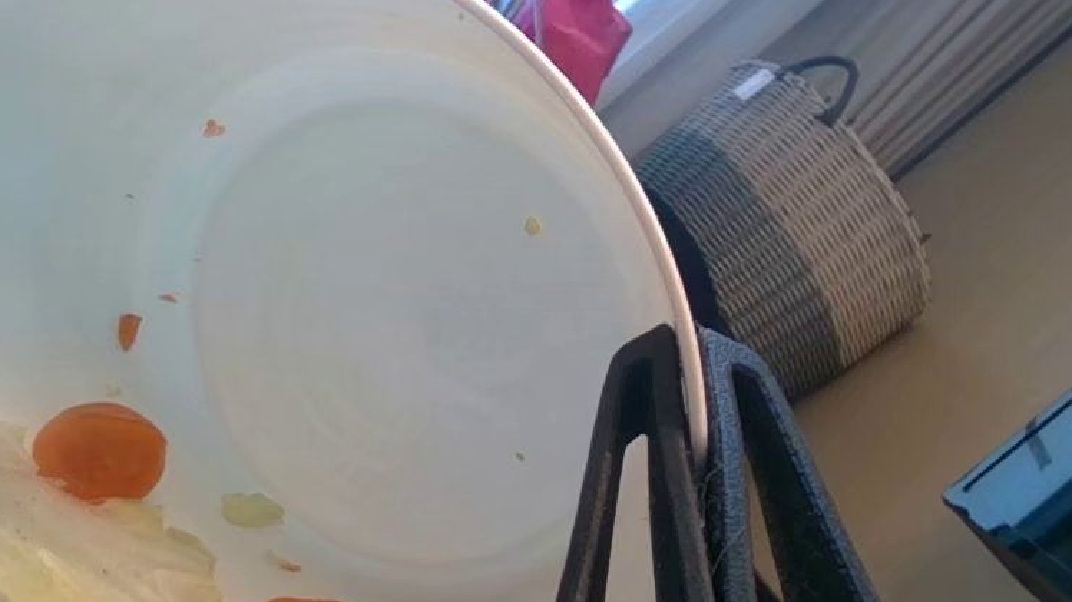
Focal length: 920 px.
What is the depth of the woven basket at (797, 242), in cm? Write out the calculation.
True span ≈ 39.2 cm
Edges: (728, 76), (848, 366)
Span in pixels = √((848 - 728)² + (366 - 76)²) = 314 px
Depth = focal length · true span / span in pixels = 920 · 39.2 / 314 = 114.9 cm
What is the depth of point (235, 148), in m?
0.147
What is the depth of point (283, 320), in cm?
16.2
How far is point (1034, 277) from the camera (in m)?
1.132
